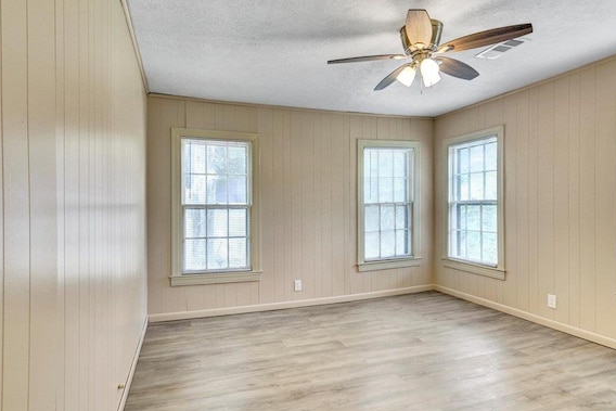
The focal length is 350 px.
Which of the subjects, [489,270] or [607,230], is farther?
[489,270]

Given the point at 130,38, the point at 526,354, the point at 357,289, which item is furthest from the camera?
the point at 357,289

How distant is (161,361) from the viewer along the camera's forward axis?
3.02 m

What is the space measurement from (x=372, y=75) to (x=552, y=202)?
90.7 inches

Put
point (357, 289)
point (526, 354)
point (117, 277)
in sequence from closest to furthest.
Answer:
point (117, 277) < point (526, 354) < point (357, 289)

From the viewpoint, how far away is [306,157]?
4.67 m

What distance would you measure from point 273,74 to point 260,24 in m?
0.96

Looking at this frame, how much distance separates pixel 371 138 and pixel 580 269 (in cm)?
287

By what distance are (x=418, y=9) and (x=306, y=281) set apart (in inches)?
134

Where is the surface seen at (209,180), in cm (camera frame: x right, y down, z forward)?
(-118, -30, 427)

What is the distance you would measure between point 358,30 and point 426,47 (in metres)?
0.52

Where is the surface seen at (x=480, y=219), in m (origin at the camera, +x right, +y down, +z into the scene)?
(2.27, 0.18, 4.55)

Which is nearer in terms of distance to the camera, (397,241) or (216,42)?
(216,42)

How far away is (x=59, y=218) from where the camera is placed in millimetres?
1083

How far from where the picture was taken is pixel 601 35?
266cm

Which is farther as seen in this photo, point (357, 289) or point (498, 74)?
point (357, 289)

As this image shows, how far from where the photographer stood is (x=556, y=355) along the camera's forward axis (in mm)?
3011

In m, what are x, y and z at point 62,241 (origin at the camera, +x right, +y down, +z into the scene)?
(-0.76, 0.11, 1.11)

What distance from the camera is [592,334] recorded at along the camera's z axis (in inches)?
129

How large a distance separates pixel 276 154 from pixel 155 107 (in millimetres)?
1483

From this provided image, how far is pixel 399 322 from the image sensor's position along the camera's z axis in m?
3.92

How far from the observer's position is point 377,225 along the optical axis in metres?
5.08

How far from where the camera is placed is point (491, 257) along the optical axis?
174 inches
